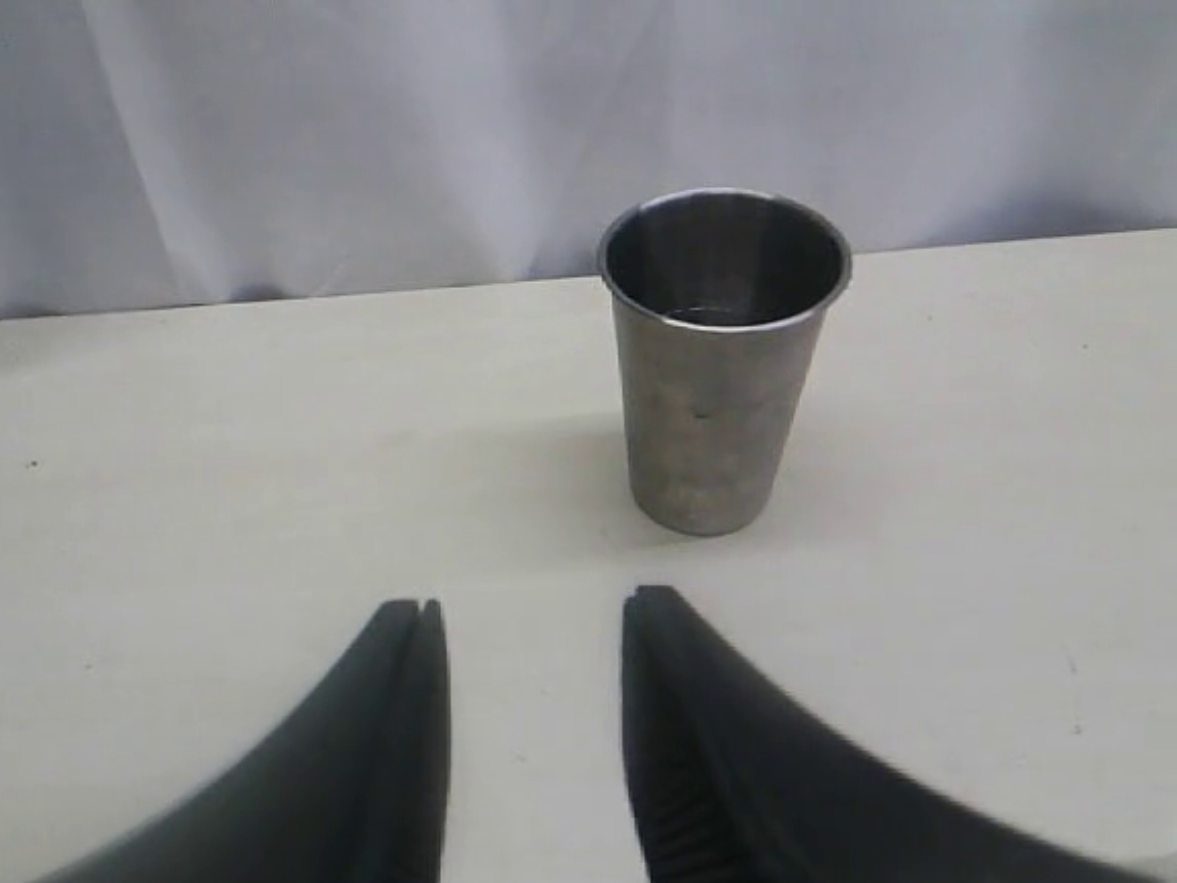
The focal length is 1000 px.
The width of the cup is 7.4 cm.
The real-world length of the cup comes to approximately 13.8 cm.
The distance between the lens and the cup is 41.4 cm.
